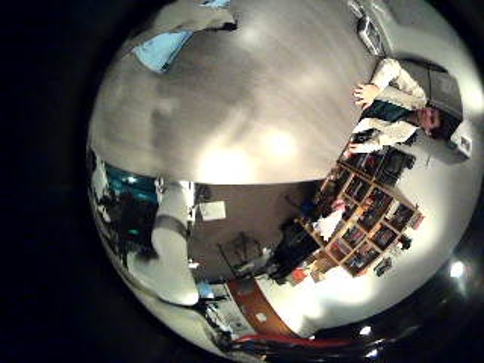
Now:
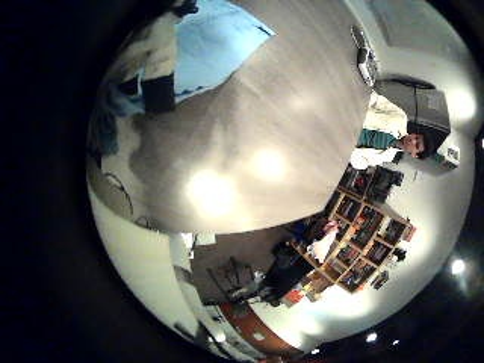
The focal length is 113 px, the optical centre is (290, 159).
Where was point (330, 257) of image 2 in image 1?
[336, 237]
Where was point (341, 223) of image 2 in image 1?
[349, 203]
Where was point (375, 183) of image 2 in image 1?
[386, 165]
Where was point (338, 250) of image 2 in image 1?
[344, 230]
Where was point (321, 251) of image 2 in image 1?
[327, 229]
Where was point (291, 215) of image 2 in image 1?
[291, 176]
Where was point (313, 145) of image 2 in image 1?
[310, 103]
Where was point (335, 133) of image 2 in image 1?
[335, 95]
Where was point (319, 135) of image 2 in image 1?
[317, 93]
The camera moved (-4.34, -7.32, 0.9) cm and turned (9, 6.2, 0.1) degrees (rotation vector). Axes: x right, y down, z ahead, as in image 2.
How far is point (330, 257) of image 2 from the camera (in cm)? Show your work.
Same point in image 1: (336, 237)
Lens distortion: too large to triangulate
Depth by eye ≈ 145.9 cm
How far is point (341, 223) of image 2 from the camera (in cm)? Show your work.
Same point in image 1: (349, 203)
Lens distortion: too large to triangulate
Depth by eye ≈ 169.0 cm
